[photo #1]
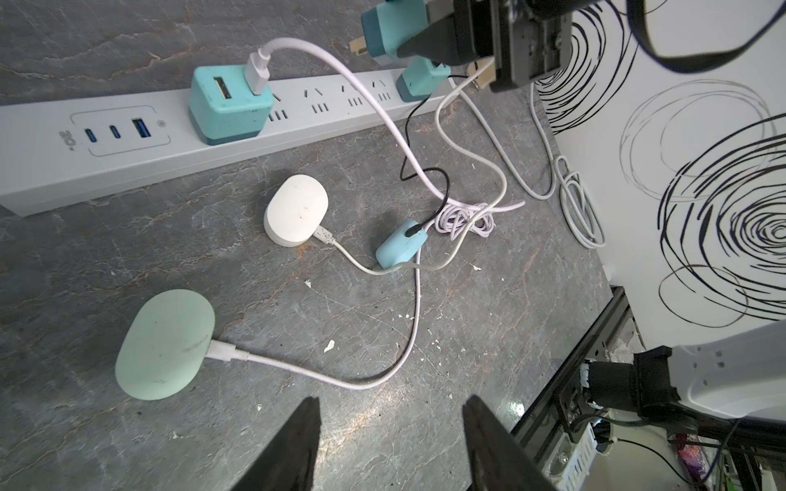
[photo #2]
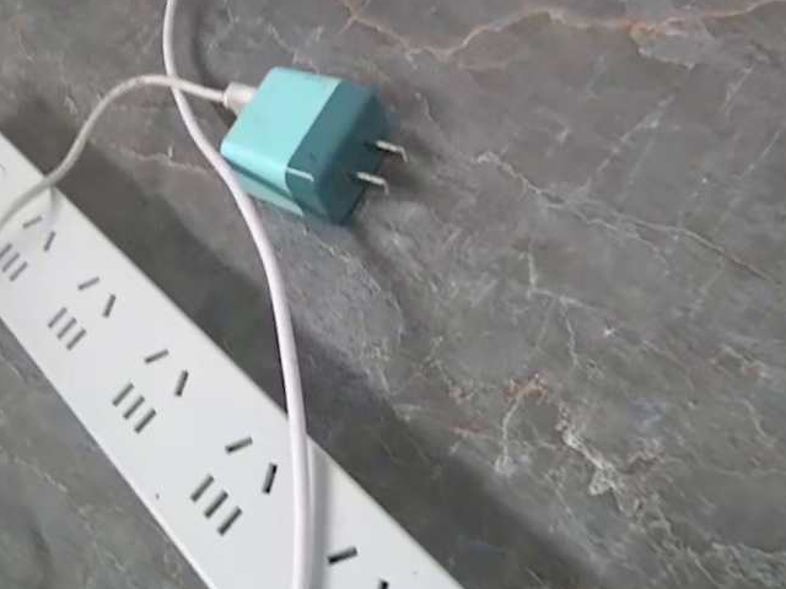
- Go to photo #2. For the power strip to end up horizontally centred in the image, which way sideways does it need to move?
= right
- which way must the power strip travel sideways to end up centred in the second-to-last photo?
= right
